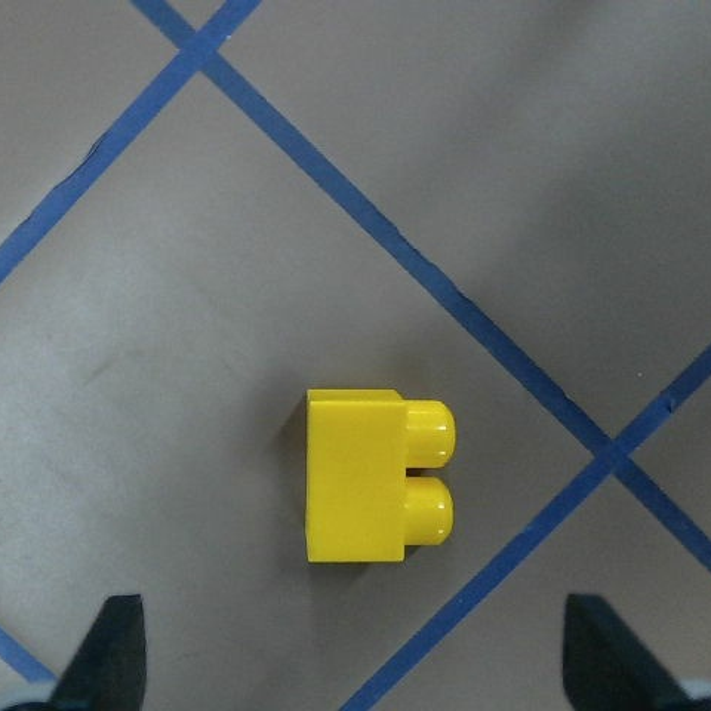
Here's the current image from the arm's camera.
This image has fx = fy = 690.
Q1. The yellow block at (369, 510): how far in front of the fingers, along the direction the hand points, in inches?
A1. 4.0

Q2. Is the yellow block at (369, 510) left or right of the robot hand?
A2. right

